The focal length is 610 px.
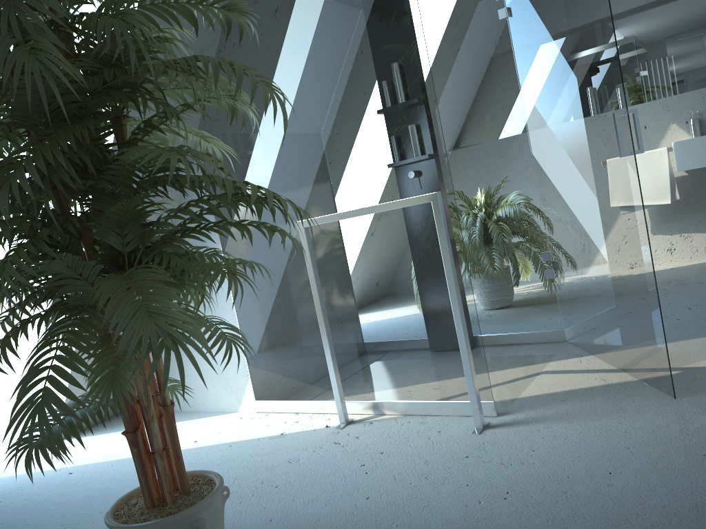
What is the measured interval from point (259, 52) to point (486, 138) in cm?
124

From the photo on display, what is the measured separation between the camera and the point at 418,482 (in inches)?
73.7

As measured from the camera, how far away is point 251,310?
2.86 meters

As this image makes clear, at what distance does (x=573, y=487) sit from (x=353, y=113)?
1.52 m

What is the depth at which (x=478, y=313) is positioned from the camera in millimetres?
3337

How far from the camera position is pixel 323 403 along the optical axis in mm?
2720

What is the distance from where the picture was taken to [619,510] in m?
1.50

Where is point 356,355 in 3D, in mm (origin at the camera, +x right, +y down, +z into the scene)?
(13, 386, 2580)

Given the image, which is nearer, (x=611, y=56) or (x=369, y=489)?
(x=369, y=489)

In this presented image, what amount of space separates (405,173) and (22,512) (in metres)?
1.92

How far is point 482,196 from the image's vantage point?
3206 millimetres

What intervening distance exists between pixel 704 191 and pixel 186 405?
383 cm

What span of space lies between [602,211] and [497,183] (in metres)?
0.85

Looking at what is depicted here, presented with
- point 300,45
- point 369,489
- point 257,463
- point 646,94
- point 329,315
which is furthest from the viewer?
point 646,94

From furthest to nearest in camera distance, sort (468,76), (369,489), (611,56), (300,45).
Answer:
1. (468,76)
2. (300,45)
3. (611,56)
4. (369,489)

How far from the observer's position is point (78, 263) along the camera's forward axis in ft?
4.14

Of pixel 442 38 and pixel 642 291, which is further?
pixel 442 38

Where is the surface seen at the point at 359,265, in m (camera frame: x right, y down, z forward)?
(0.03, 0.00, 2.49)

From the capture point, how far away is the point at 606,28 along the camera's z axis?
2.05m

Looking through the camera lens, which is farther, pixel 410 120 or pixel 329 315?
pixel 329 315

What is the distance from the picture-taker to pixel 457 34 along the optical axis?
123 inches

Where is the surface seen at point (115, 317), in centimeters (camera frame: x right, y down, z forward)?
(-41, 9, 105)

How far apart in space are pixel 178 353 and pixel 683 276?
394 cm
